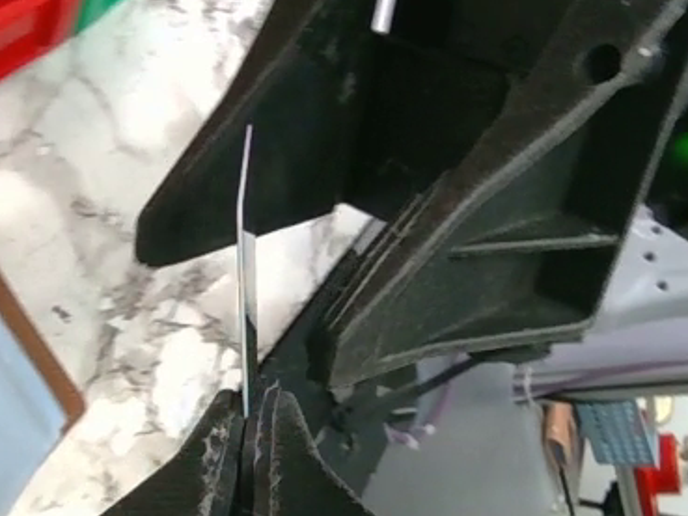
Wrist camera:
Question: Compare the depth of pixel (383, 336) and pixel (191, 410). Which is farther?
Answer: Pixel (191, 410) lies farther out.

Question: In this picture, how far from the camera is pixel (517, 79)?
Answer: Maybe 19.9 cm.

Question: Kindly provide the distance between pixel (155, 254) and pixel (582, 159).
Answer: I'd say 9.9 cm.

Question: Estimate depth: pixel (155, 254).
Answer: Maybe 18.3 cm.

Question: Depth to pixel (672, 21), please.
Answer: Around 16.1 cm.

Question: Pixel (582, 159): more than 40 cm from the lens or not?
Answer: No

